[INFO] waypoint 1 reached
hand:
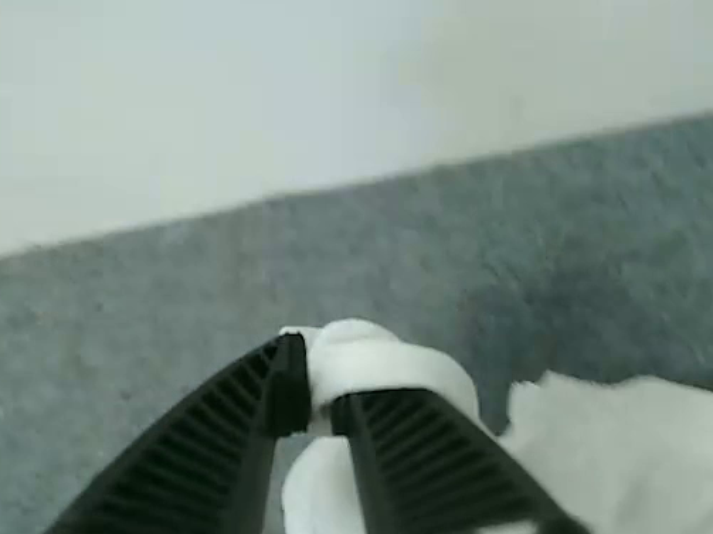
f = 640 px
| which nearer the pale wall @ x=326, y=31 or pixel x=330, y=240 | The pale wall @ x=326, y=31 |
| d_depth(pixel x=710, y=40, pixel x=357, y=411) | 240 millimetres |
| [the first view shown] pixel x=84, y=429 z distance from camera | 376 millimetres |
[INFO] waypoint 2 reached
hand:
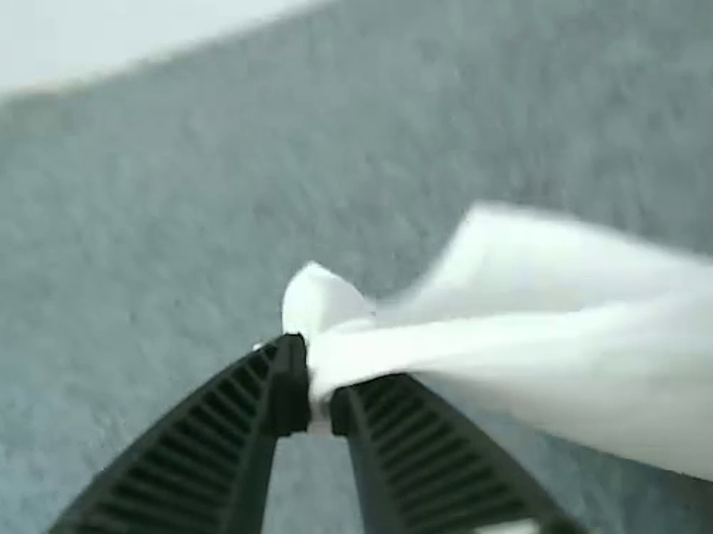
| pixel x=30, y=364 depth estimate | 427 millimetres |
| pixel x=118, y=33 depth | 533 millimetres |
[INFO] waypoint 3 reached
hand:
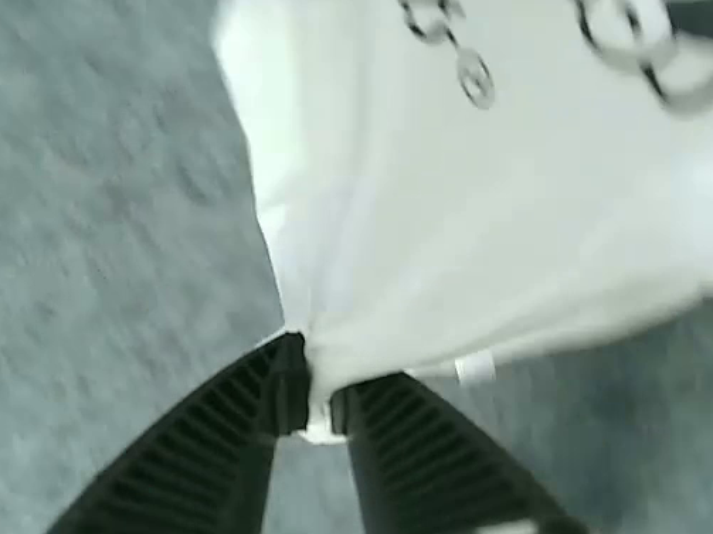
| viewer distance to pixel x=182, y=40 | 210 millimetres |
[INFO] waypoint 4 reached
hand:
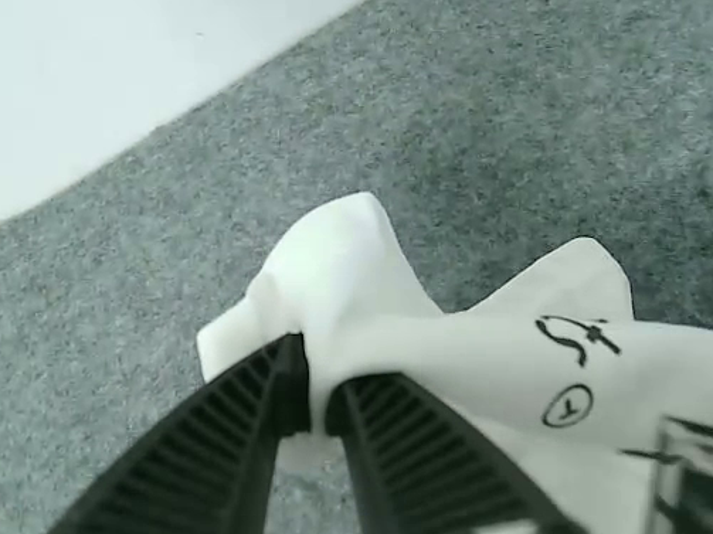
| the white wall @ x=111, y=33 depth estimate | 300 millimetres |
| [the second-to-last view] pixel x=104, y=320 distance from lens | 239 millimetres |
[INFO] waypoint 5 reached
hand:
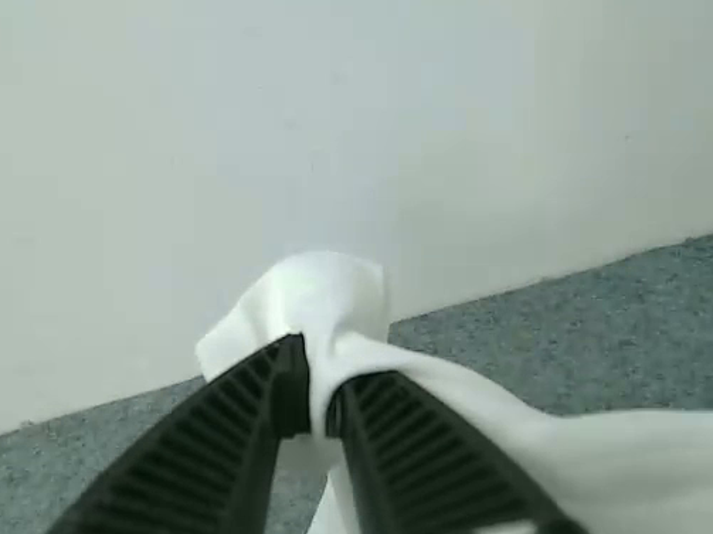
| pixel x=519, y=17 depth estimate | 468 millimetres |
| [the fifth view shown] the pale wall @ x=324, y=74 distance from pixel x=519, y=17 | 149 millimetres |
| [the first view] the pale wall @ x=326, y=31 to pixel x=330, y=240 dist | 132 millimetres |
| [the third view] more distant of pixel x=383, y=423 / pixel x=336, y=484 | Pixel x=336, y=484 |
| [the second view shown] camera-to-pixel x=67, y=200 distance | 499 millimetres |
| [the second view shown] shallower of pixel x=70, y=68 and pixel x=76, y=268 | Pixel x=76, y=268 |
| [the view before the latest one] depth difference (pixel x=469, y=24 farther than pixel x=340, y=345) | 202 millimetres |
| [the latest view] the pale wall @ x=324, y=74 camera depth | 463 millimetres |
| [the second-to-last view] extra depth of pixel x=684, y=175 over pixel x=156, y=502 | 196 millimetres |
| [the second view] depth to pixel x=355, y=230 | 388 millimetres |
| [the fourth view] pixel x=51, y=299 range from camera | 346 millimetres |
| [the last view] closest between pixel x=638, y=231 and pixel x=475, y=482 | Pixel x=475, y=482 |
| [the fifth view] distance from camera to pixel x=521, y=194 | 557 millimetres |
